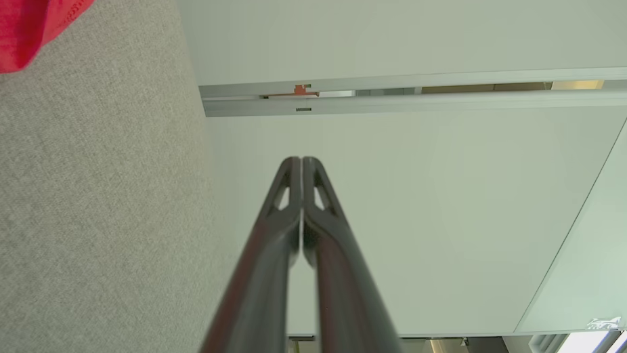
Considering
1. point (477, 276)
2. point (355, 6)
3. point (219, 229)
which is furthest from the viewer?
point (477, 276)

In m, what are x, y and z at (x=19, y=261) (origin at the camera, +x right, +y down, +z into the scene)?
(-0.146, 0.043, 0.152)

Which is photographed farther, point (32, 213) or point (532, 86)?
point (532, 86)

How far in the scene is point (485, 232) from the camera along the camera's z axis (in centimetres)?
97.2

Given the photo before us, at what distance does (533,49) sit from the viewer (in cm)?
68.2

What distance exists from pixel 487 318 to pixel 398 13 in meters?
1.082

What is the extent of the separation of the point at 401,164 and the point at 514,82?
0.302 meters

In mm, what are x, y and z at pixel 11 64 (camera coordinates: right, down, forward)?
(-139, -51, 134)

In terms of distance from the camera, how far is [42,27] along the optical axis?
0.139 m

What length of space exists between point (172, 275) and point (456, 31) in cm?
67.0

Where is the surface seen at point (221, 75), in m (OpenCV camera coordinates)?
(-0.205, -0.225, 0.704)

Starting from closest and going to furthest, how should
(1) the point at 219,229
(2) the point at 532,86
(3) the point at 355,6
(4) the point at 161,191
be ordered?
(4) the point at 161,191
(1) the point at 219,229
(3) the point at 355,6
(2) the point at 532,86

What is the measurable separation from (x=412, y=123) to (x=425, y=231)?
0.344m

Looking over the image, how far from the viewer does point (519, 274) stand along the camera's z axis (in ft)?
3.537

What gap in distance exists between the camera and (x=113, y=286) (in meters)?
0.222

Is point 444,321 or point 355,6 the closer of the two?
point 355,6

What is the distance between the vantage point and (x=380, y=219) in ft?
3.070

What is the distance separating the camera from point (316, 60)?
2.256ft

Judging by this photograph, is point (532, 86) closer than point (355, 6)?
No

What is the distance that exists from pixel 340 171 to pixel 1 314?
0.738m

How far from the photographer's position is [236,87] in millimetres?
720

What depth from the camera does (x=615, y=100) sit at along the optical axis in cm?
74.3

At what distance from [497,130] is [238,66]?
617 mm
